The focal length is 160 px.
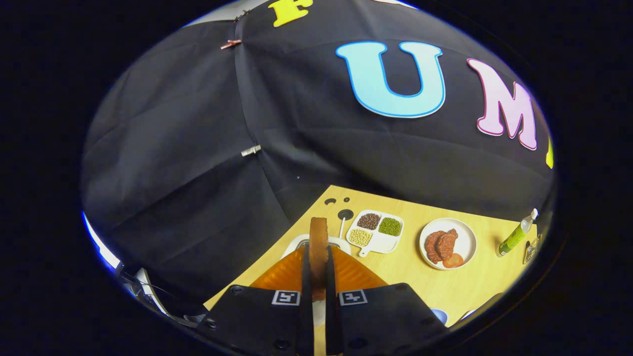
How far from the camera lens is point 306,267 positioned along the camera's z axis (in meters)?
0.101

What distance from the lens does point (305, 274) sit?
0.293 ft

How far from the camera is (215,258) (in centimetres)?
63.7

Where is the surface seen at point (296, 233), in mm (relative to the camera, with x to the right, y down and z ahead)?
(-68, 210, 510)

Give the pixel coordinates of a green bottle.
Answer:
[516,237]

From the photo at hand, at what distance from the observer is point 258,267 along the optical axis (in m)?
0.391

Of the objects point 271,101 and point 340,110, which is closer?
point 340,110

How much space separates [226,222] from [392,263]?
0.749 meters

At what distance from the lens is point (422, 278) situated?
0.896 ft

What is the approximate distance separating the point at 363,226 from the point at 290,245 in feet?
0.861

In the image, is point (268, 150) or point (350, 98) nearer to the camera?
point (350, 98)

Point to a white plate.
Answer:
(468, 237)

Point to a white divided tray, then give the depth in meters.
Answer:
(376,244), 0.408 meters

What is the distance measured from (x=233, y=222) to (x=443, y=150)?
3.174ft

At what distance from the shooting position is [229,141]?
682 millimetres

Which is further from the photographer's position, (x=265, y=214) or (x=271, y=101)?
(x=265, y=214)

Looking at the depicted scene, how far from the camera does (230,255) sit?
0.709 m

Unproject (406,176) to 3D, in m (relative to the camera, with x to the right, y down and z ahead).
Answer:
(0.338, -0.008, 0.546)

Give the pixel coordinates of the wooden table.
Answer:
[445,287]

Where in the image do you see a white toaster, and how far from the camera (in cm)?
(341, 242), 28.2 cm

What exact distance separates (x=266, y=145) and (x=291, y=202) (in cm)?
39.9

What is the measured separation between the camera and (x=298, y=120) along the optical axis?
678 mm
